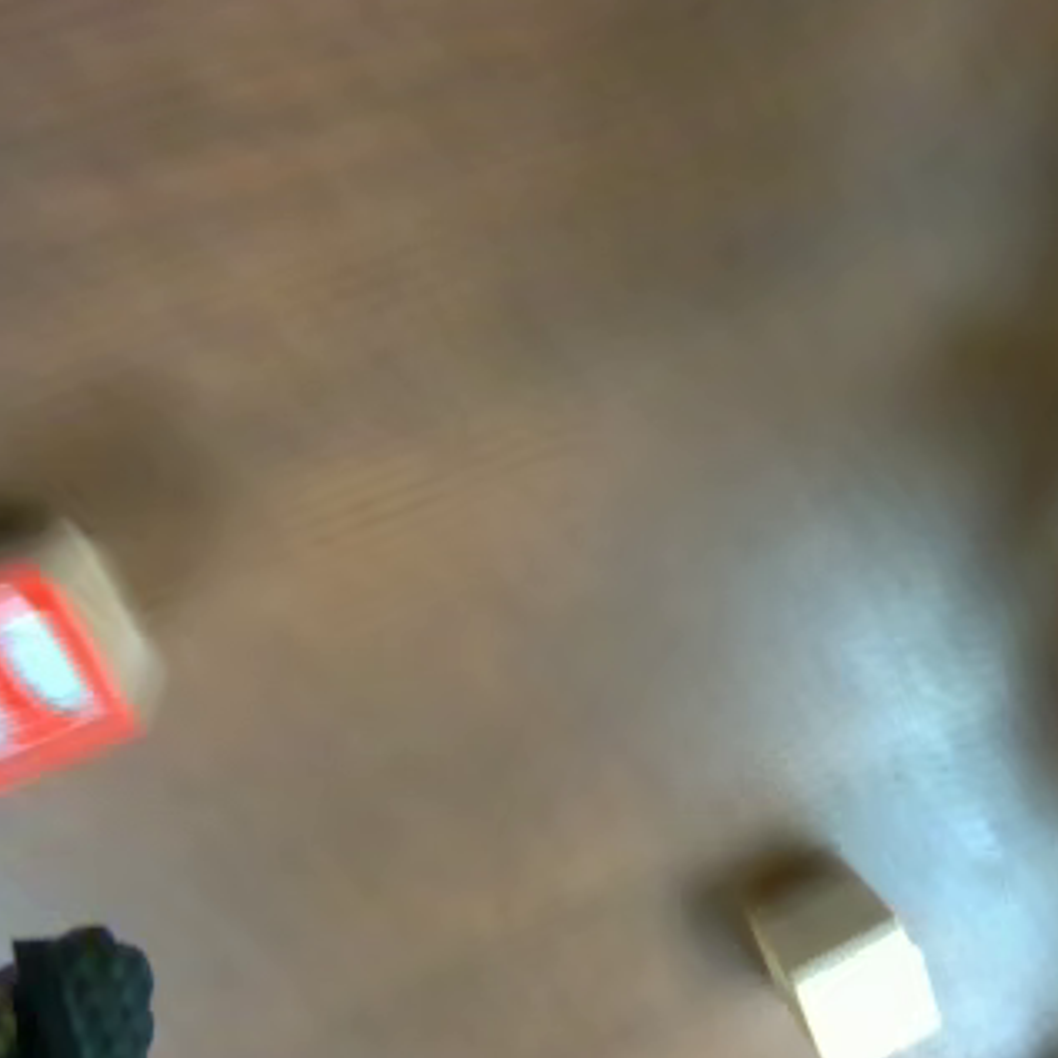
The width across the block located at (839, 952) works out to 3.2 centimeters.
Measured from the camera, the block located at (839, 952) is 25.7 centimeters away.
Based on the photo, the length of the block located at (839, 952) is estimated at 4.6 centimeters.
